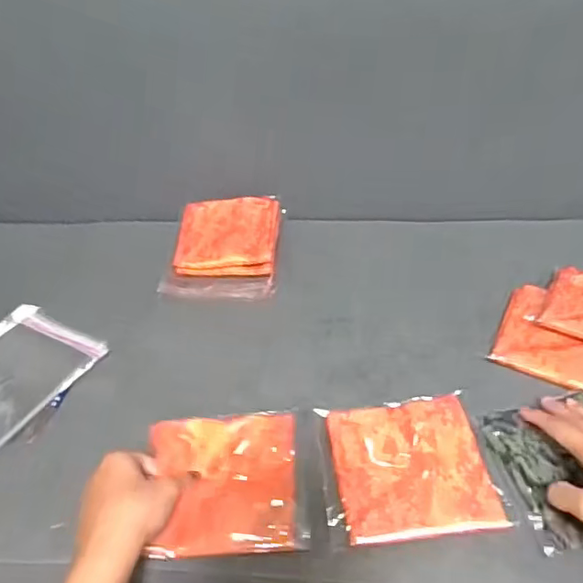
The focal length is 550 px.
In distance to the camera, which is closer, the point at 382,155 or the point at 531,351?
the point at 531,351

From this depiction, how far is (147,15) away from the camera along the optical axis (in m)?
0.696

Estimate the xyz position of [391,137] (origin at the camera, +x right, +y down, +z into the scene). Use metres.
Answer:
(0.142, -0.219, 0.772)

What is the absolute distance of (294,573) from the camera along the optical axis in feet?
1.365

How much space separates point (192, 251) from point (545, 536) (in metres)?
0.479

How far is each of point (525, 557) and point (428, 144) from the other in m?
0.531

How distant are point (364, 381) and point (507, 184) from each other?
338 mm

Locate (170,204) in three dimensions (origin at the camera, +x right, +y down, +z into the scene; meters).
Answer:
(-0.163, -0.117, 0.735)

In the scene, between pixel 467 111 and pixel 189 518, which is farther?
pixel 467 111

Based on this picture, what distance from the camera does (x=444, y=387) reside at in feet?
1.745

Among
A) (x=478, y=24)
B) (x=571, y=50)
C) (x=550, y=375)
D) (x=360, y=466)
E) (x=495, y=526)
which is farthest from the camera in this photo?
(x=478, y=24)

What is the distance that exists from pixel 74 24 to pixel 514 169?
56.8 cm

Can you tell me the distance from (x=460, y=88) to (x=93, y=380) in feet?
1.943

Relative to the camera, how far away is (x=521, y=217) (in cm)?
68.2

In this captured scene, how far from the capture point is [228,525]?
434 millimetres

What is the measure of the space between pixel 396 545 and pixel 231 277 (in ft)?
1.191

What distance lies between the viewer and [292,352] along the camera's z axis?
0.588 m

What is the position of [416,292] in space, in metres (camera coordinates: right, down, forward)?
(0.150, 0.002, 0.653)

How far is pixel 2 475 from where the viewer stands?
1.633 ft

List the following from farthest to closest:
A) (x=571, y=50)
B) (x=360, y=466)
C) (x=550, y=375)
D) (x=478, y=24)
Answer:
(x=478, y=24) → (x=571, y=50) → (x=550, y=375) → (x=360, y=466)

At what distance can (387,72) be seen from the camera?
0.767m

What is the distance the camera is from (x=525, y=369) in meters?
0.526

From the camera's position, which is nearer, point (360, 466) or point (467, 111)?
point (360, 466)
